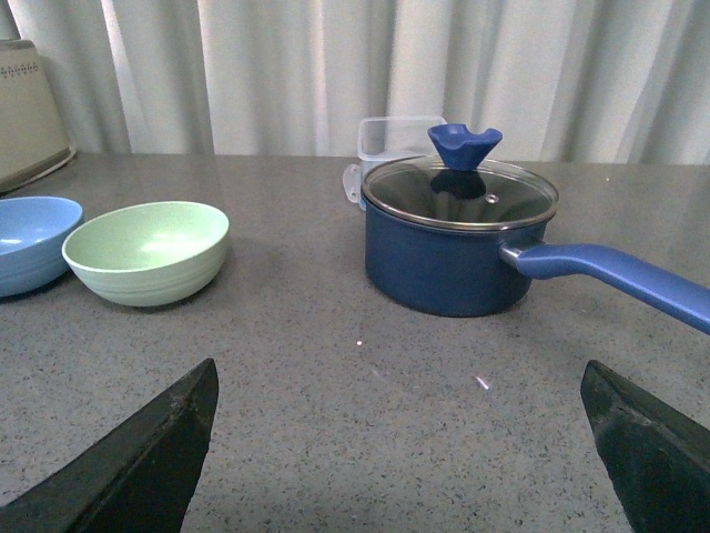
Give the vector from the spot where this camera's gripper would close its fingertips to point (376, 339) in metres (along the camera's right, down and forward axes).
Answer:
(0.009, 0.030, 0.247)

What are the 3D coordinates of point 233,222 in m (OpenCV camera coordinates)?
(-0.148, -0.060, 0.537)

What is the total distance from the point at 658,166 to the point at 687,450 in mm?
840

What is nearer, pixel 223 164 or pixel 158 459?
pixel 158 459

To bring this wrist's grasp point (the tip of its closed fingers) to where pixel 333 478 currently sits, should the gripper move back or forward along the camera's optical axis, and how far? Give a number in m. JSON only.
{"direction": "forward", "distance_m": 0.144}

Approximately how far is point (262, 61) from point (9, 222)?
44.6cm

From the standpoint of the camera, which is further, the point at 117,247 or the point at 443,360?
the point at 117,247

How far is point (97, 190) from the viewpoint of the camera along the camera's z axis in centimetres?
63.5

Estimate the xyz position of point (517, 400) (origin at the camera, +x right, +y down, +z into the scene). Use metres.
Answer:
(0.108, 0.086, 0.294)

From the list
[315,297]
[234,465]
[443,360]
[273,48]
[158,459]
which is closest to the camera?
[158,459]

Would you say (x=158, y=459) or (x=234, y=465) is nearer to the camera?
(x=158, y=459)

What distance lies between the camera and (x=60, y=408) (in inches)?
11.25

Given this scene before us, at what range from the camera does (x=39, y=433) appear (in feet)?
0.881

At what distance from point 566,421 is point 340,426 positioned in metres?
0.143

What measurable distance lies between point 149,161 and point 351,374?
0.617m

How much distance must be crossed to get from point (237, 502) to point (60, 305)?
265 mm

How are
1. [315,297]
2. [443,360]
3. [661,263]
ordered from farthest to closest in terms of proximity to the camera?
[661,263] → [315,297] → [443,360]

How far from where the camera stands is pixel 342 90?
720mm

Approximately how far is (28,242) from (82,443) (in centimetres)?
30.0

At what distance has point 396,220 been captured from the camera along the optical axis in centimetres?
34.2

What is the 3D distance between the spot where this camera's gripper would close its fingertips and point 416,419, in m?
0.195

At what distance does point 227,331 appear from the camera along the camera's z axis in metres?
0.355

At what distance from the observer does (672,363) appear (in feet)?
1.068

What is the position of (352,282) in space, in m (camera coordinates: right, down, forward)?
(-0.003, 0.010, 0.419)

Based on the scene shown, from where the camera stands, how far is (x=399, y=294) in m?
0.381

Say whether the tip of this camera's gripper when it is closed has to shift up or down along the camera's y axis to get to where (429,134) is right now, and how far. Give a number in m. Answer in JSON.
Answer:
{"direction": "up", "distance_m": 0.139}

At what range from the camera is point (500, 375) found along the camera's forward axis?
31.3cm
